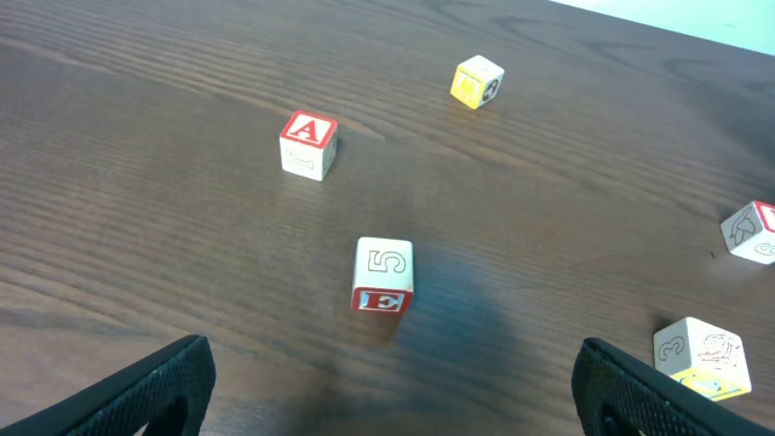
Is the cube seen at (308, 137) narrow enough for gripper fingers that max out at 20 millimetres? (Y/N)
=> N
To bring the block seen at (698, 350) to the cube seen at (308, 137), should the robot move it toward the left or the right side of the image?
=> Left
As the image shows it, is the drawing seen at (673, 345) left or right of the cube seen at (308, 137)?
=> Right
